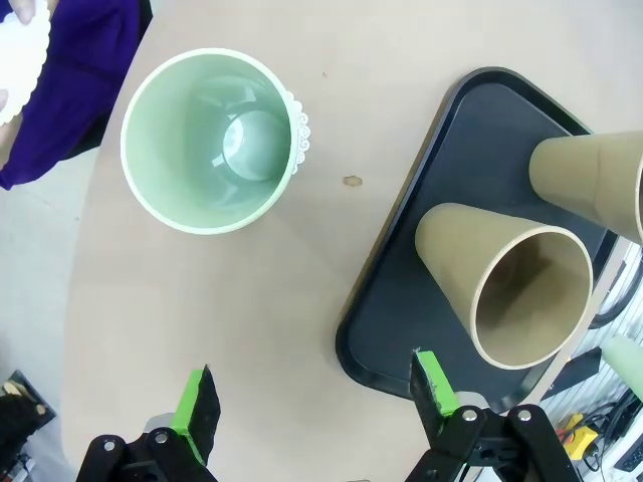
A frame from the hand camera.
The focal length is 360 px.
Operator: The mint cup at <207, 142> is less than 46 cm from camera, true?
1: No 2: Yes
Robot: 2
Operator: Can you tell if point <211, 407> is more than 20 cm away from the camera?
1: Yes 2: No
Robot: 2
Operator: For point <349, 440> and point <133, 460>, whose distance to the camera is larger?
1: point <133, 460> 2: point <349, 440>
Robot: 2
